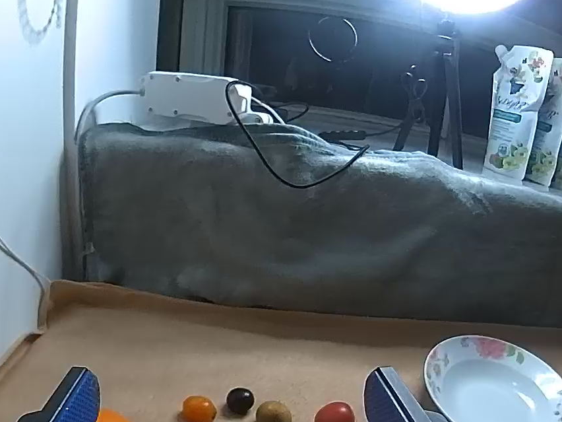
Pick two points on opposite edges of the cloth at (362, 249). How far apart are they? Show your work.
Real size ~ 17.8 cm
Endpoints: (353, 313), (376, 151)
Apparent size = sqrt((376 - 353)**2 + (313 - 151)**2) = 164 px
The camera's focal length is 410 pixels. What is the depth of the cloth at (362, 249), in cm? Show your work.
Depth = focal length * real size / apparent size = 410 * 17.8 / 164 = 44.5 cm
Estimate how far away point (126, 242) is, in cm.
45.3
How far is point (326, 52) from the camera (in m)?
1.065
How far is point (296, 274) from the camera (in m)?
0.417
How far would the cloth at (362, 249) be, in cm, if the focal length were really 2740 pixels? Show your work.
Depth = focal length * real size / apparent size = 2740 * 17.8 / 164 = 297.4 cm
